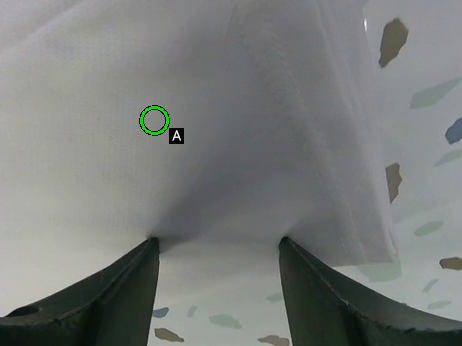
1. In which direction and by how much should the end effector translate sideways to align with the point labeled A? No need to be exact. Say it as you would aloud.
left twenty-one millimetres
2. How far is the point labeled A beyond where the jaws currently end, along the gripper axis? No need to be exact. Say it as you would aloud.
eleven millimetres
